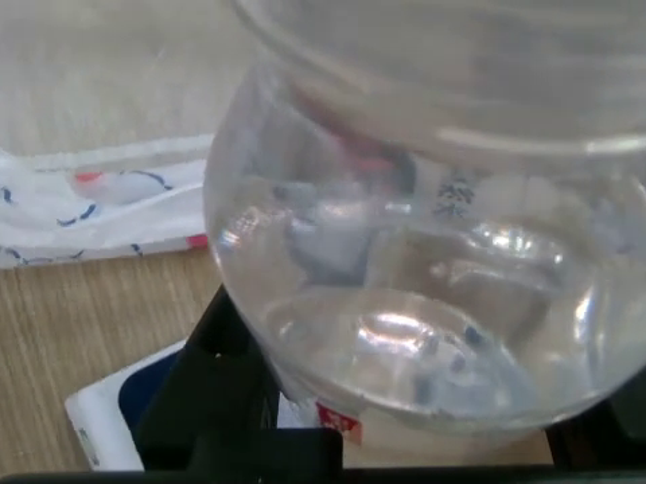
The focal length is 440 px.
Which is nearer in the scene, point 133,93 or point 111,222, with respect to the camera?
point 111,222

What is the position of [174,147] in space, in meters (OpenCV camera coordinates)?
(-0.099, -0.064, 0.300)

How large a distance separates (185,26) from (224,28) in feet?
0.095

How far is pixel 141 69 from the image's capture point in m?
0.306

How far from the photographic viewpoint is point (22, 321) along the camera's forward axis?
0.756 feet

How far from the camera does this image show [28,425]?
0.219m

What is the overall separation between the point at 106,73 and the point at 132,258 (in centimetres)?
12.8

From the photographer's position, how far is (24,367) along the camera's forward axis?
22.5 cm

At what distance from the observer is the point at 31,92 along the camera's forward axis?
0.270m

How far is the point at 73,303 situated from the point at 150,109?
0.136m

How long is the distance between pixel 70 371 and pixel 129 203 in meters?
0.092

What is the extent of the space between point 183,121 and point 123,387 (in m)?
0.188

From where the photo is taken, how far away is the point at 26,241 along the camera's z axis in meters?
0.190

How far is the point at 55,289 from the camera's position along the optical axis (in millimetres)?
241

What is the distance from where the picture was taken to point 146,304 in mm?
257

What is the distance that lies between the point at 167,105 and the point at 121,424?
211 mm

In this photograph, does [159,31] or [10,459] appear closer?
[10,459]

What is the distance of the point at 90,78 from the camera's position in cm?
28.8

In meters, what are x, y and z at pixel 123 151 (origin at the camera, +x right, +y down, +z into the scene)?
(-0.125, -0.057, 0.284)

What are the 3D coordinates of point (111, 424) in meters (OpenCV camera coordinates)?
(-0.085, 0.074, 0.182)
